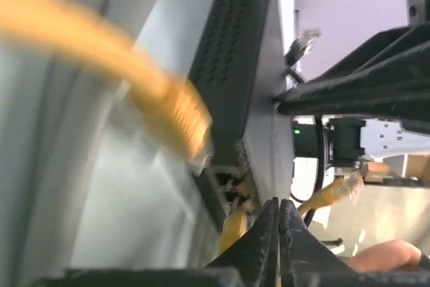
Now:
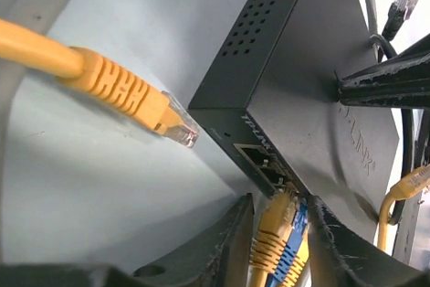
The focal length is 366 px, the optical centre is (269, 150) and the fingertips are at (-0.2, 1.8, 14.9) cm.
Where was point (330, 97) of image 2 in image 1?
[270, 114]
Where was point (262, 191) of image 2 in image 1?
[209, 214]
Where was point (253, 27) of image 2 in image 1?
[222, 57]
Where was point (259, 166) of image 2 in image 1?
[222, 189]
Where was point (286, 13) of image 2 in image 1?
[253, 47]
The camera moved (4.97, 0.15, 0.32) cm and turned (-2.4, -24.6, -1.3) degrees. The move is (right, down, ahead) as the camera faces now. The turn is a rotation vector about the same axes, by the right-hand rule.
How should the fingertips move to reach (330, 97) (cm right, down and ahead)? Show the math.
In image 1: (270, 114)
Lens distortion: small
With the camera's turn undone = (270, 114) rotated by (2.4, 24.6, 1.3) degrees = (439, 96)
Parallax in x = 439 - 330 = 109 px
Pixels from centre = 439 - 269 = 170 px
Depth = (focal length · move right - pixels from centre · move ahead) / parallax = (366 · 4.97 - 170 · 0.32) / 109 = (1819.02 - 54.4) / 109 = 1764.62 / 109 = 16.2 cm
Right of the camera = (x - centre x) · depth / focal length = (330 - 269) · 16.2 / 366 = 2.7 cm
Down from the camera = (y - centre y) · depth / focal length = (97 - 150) · 16.2 / 366 = -2.3 cm
Offset = (right, down, depth) - fingertips = (2.7, -2.3, 16.2) - (-0.2, 1.8, 14.9) = (2.9, -4.1, 1.3) cm
Would closing now pinch that exact spot? no
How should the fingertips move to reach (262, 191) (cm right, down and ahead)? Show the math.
In image 1: (209, 214)
Lens distortion: small
With the camera's turn undone = (209, 214) rotated by (2.4, 24.6, 1.3) degrees = (368, 200)
Parallax in x = 368 - 262 = 106 px
Pixels from centre = 368 - 269 = 99 px
Depth = (focal length · move right - pixels from centre · move ahead) / parallax = (366 · 4.97 - 99 · 0.32) / 106 = (1819.02 - 31.68) / 106 = 1787.34 / 106 = 16.9 cm
Right of the camera = (x - centre x) · depth / focal length = (262 - 269) · 16.9 / 366 = -0.3 cm
Down from the camera = (y - centre y) · depth / focal length = (191 - 150) · 16.9 / 366 = 1.9 cm
Offset = (right, down, depth) - fingertips = (-0.3, 1.9, 16.9) - (-0.2, 1.8, 14.9) = (-0.1, 0.1, 2.0) cm
Would closing now pinch that exact spot? maybe
